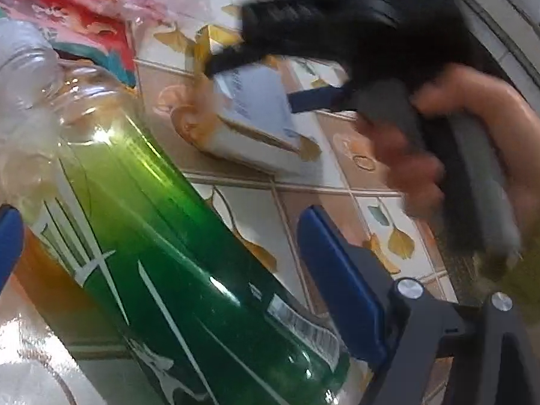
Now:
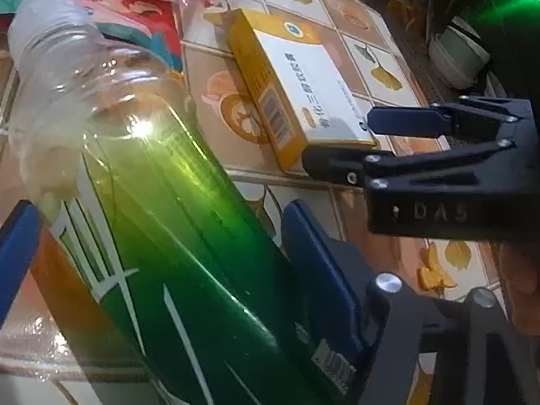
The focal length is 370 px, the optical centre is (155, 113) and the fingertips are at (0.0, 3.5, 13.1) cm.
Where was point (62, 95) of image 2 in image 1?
[32, 110]
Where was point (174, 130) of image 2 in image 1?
[134, 137]
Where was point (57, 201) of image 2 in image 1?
[37, 202]
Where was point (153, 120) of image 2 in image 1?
[115, 128]
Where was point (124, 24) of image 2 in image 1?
[84, 44]
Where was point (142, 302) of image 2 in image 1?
[121, 278]
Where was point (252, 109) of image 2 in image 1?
[200, 119]
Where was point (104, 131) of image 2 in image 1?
[74, 138]
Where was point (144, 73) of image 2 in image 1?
[103, 88]
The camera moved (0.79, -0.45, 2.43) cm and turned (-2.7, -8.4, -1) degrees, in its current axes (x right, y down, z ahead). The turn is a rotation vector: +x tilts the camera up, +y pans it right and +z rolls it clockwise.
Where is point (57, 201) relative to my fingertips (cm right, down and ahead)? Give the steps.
Same point in image 1: (37, 202)
Lens distortion: small
With the camera's turn undone = (37, 202) rotated by (2.7, 8.4, 1) degrees = (94, 179)
Shift in x = 94 - 57 = 37 px
Pixels from centre = 94 - 155 = -61 px
Depth = (focal length × move right - pixels from centre × move ahead) / shift = (370 × 0.79 - (-61) × 2.43) / 37 = (292.3 - (-148.23)) / 37 = 440.53 / 37 = 11.9 cm
Right of the camera ≈ -3.3 cm
Down from the camera ≈ 3.0 cm
Offset = (right, down, depth) - fingertips = (-3.3, 3.0, 11.9) - (0.0, 3.5, 13.1) = (-3.3, -0.5, -1.2) cm
If I closed now, would that point be between the fingertips? maybe
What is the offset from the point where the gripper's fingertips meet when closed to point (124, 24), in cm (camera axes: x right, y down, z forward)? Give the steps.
Same point in image 1: (84, 44)
Lens distortion: small
With the camera's turn undone = (84, 44) rotated by (2.7, 8.4, 1) degrees = (140, 26)
Shift in x = 140 - 124 = 16 px
Pixels from centre = 140 - 155 = -15 px
Depth = (focal length × move right - pixels from centre × move ahead) / shift = (370 × 0.79 - (-15) × 2.43) / 16 = (292.3 - (-36.45)) / 16 = 328.75 / 16 = 20.5 cm
Right of the camera = (x - centre x) × depth / focal length = (124 - 155) × 20.5 / 370 = -1.7 cm
Down from the camera = (y - centre y) × depth / focal length = (24 - 113) × 20.5 / 370 = -4.9 cm
Offset = (right, down, depth) - fingertips = (-1.7, -4.9, 20.5) - (0.0, 3.5, 13.1) = (-1.7, -8.4, 7.4) cm
If I closed now, would that point be between the fingertips? no
